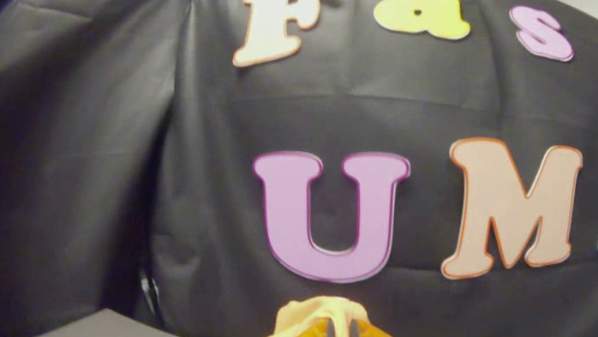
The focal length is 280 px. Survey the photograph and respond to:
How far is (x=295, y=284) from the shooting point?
564 millimetres

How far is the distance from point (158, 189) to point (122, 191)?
0.320ft

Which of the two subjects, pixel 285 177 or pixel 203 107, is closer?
pixel 285 177

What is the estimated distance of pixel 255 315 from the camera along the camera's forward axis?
0.593 metres

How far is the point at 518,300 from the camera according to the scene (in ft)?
1.283

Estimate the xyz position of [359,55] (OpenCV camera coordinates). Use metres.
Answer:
(0.114, -0.275, 0.534)

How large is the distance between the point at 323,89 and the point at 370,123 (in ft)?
0.412

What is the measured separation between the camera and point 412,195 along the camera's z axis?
1.576ft

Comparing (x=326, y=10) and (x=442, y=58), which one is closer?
(x=442, y=58)

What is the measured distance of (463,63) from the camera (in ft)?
1.564

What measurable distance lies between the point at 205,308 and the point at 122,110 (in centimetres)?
58.5

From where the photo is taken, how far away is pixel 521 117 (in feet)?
1.410

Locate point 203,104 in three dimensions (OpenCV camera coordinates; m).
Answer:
(-0.236, -0.184, 0.644)

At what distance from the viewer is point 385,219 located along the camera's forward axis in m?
0.494

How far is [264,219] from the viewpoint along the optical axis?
23.30 inches

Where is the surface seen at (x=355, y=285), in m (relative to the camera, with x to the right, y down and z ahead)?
(0.110, 0.272, 0.513)

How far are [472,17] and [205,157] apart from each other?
73.9 centimetres

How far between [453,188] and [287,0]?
25.39 inches

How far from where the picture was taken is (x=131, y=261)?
0.557 meters

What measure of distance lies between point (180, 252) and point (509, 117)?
811 mm

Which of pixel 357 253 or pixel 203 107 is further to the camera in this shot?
pixel 203 107
